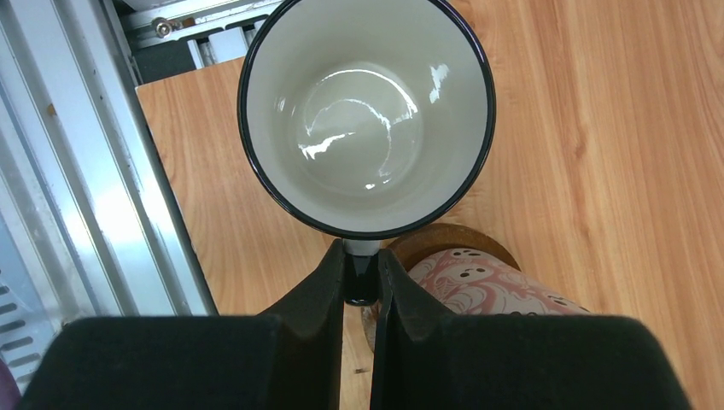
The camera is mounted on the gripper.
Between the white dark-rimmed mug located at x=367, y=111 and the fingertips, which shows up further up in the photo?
the white dark-rimmed mug located at x=367, y=111
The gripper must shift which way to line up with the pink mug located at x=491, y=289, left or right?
right
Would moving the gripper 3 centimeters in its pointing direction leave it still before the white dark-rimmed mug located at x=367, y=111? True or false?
true
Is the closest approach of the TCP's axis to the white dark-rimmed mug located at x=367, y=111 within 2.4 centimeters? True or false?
false
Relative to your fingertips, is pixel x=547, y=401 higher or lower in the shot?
lower
